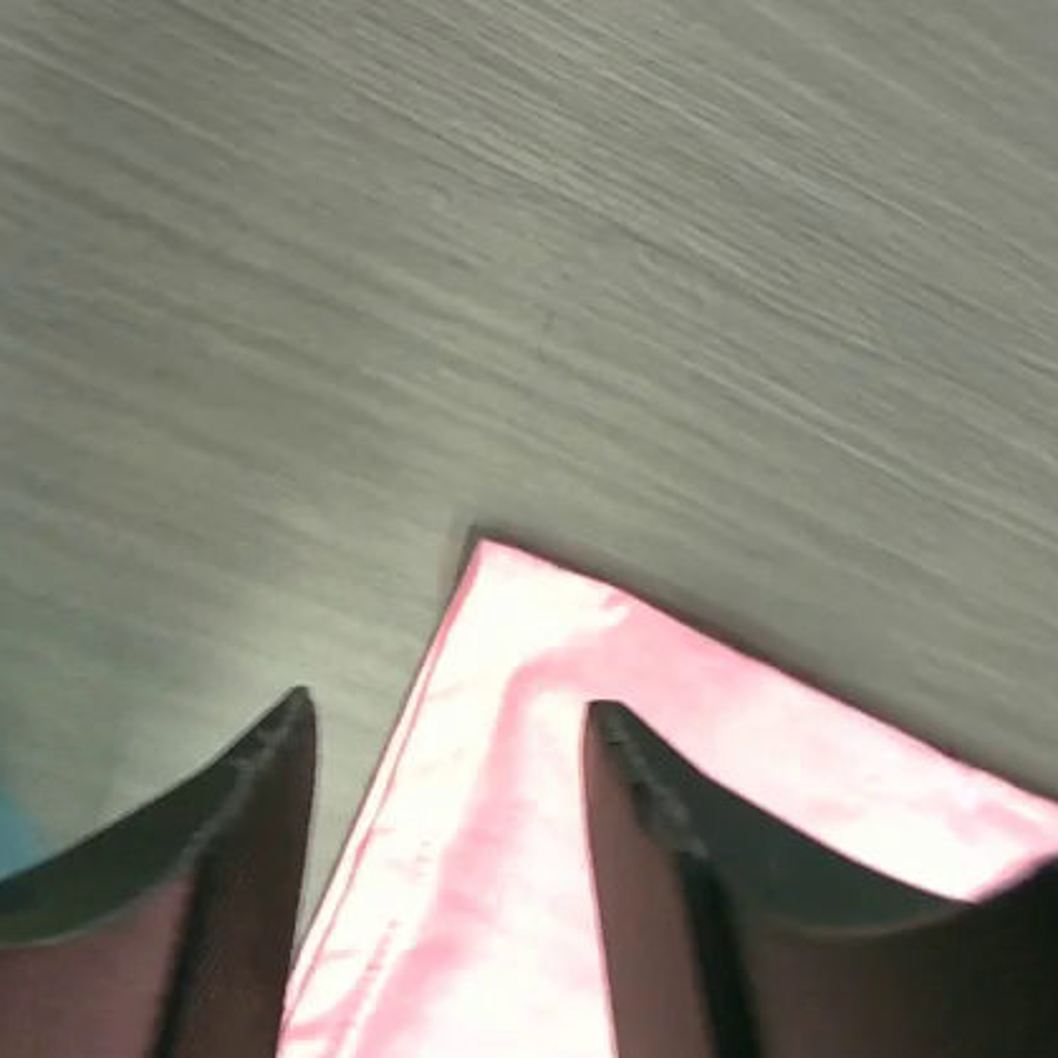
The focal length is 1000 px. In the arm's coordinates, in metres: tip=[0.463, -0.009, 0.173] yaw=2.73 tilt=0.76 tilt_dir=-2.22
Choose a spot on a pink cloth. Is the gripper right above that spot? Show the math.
Pink cloth: pixel (445, 1046)
Where the gripper would land: (353, 581)
Offset right in the image ~ 0.028 m
Offset up in the image ~ -0.159 m
Image right, in the arm's axes = (cos(yaw), sin(yaw)) = (cos(2.73), sin(2.73)) = (-0.916, 0.400)
Image up, in the arm's axes = (-sin(yaw), cos(yaw)) = (-0.400, -0.916)
Move = offset right * image right + offset up * image up = 0.028 * (-0.916, 0.400) + (-0.159) * (-0.400, -0.916) = (0.038, 0.157) m
Target = tip + move = (0.463, -0.009) + (0.038, 0.157) = (0.501, 0.148) m
Length of the move = sqrt(0.038**2 + 0.157**2) = 0.162 m
Lined up (within 0.02 m)? 0.162 >= 0.02, so no
